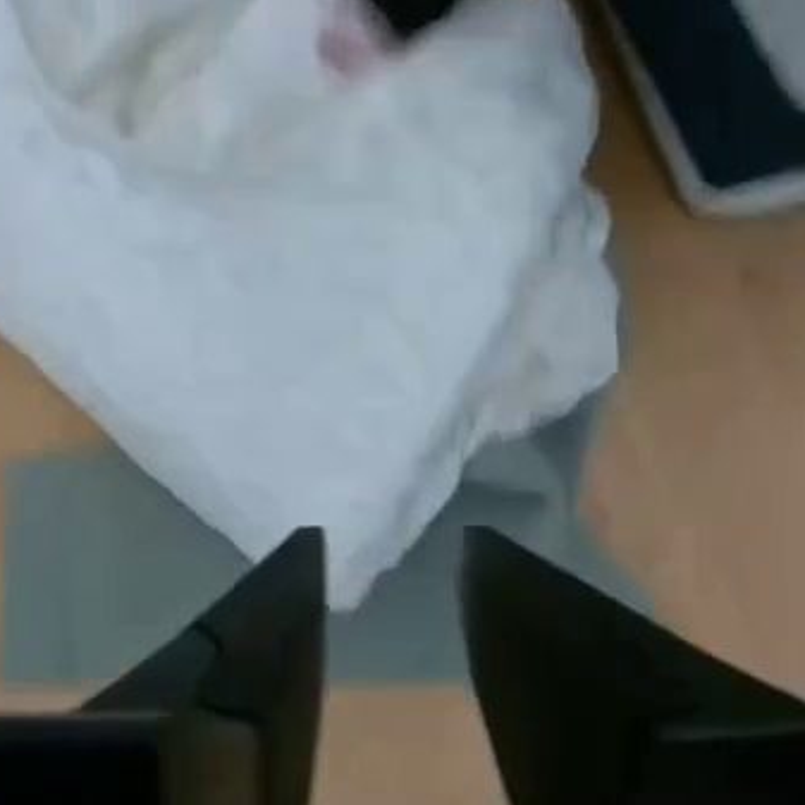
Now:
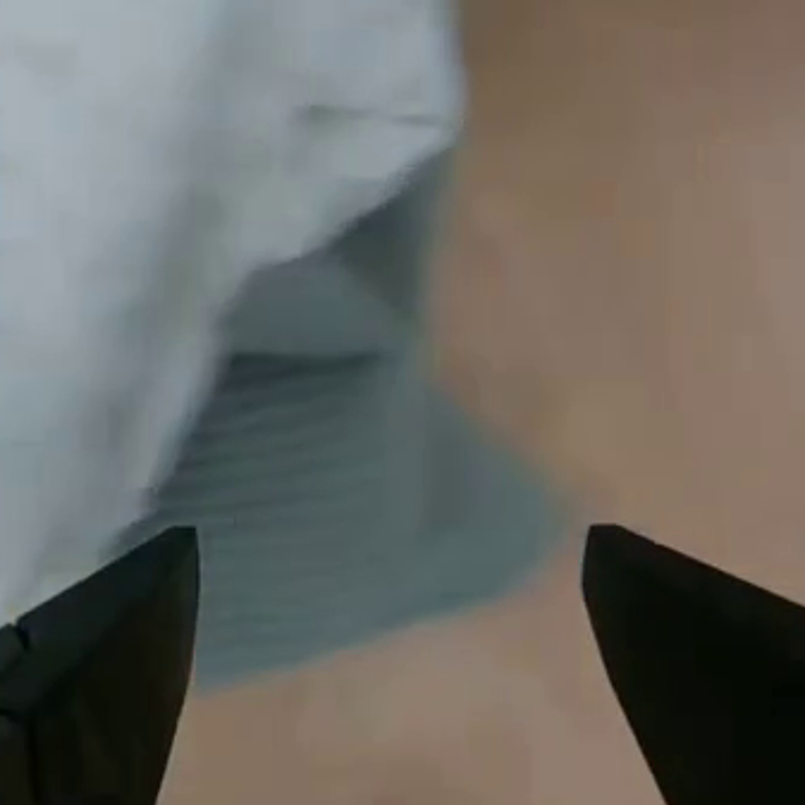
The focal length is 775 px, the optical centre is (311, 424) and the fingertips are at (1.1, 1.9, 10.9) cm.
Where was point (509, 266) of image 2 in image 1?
[644, 460]
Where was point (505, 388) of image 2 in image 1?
[630, 530]
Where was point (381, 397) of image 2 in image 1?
[548, 526]
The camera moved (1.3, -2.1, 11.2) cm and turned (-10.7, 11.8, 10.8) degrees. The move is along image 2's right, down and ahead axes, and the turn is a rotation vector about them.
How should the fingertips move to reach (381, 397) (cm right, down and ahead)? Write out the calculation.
Same point in image 1: (548, 526)
Lens distortion: small
Without the rotation = (548, 526) rotated by (10.7, -11.8, -10.8) degrees = (382, 350)
Disparity in y = 350 − 397 = -47 px
Pixels from centre = 350 − 424 = -74 px
Depth = (focal length × move down − pixels from centre × move ahead) ÷ disparity = (775 × (-2.1) − (-74) × 11.2) ÷ (-47) = (-1627.5 − (-828.8)) ÷ (-47) = -798.7 ÷ (-47) = 17.0 cm
Right of the camera = (x − centre x) × depth ÷ focal length = (381 − 311) × 17.0 ÷ 775 = 1.5 cm
Down from the camera = (y − centre y) × depth ÷ focal length = (397 − 424) × 17.0 ÷ 775 = -0.6 cm
Offset = (right, down, depth) − fingertips = (1.5, -0.6, 17.0) − (1.1, 1.9, 10.9) = (0.4, -2.5, 6.1) cm
Would the fingertips close on that exact spot? no
